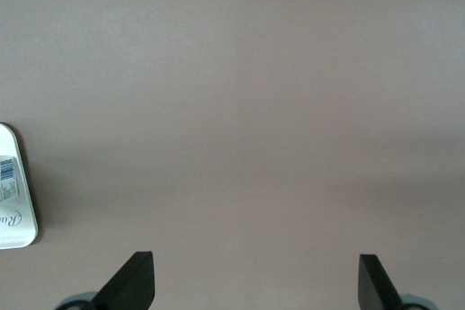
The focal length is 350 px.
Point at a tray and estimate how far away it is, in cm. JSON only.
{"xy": [13, 229], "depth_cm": 59.4}
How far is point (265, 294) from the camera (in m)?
0.62
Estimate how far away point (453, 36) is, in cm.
53.4
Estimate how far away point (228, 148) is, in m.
0.57
